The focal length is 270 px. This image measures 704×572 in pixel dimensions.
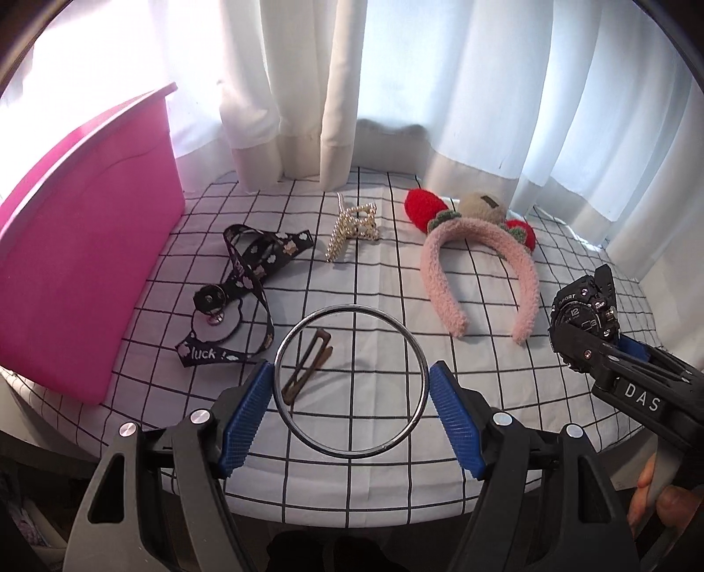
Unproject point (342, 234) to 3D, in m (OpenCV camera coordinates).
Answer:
(-0.011, -0.065, 0.295)

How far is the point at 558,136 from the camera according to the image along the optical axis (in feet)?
0.812

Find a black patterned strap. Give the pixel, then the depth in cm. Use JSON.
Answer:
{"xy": [247, 282], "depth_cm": 25.1}

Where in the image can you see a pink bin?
[79,264]

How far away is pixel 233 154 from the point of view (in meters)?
0.311

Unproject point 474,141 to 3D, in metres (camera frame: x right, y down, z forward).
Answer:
(0.156, -0.194, 0.281)

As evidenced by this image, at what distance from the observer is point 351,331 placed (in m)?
0.243

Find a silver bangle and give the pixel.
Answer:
(282,405)

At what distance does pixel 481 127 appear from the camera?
26.1 centimetres

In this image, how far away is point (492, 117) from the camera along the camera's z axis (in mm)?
243

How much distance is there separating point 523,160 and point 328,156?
271mm

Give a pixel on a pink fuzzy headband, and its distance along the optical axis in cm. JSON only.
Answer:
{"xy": [480, 269], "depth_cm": 30.0}

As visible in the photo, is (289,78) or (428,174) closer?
(289,78)

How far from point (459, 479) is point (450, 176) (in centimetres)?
36.1

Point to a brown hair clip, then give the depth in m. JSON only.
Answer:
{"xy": [308, 365], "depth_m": 0.221}

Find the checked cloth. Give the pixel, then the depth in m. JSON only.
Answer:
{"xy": [440, 440], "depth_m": 0.190}

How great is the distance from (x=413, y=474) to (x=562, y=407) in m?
0.180

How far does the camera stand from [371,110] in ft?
1.067

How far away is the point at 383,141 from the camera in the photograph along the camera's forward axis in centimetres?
36.6

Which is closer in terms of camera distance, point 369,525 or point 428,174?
point 369,525

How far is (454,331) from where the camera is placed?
0.790 ft

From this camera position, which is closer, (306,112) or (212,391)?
(212,391)

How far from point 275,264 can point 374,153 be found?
0.824ft
